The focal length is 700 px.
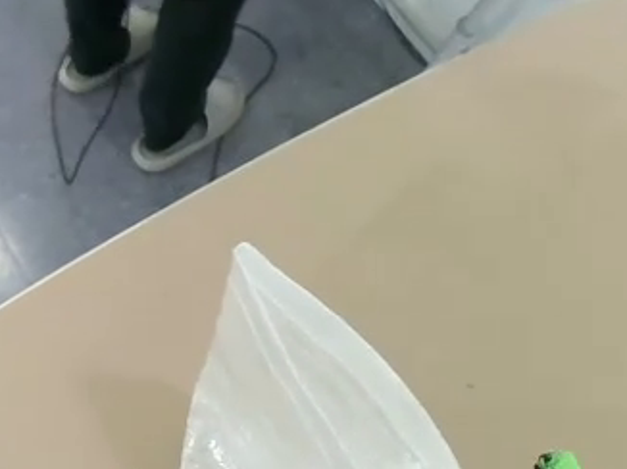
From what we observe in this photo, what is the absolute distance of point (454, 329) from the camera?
0.451m

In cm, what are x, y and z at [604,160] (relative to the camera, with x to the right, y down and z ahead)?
(24.3, -6.6, 55.0)

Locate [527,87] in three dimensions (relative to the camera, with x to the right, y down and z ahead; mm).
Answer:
(176, -125, 554)

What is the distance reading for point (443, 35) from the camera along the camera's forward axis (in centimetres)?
167.4

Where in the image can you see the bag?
(318, 466)

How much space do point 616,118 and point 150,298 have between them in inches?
16.80

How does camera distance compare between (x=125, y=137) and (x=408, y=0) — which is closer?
(x=125, y=137)

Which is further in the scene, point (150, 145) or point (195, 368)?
point (150, 145)

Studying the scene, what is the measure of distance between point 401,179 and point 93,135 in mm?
1075

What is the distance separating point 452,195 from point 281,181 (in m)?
0.125

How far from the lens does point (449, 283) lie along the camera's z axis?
0.463 metres

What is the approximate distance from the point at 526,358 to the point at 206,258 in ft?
0.738

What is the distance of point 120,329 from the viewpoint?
15.42 inches

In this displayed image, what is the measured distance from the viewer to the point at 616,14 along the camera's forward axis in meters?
0.627

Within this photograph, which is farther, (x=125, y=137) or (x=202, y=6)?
(x=125, y=137)

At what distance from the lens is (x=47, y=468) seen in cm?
35.1

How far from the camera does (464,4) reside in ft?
5.152

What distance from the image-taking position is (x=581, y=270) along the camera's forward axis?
50.0cm
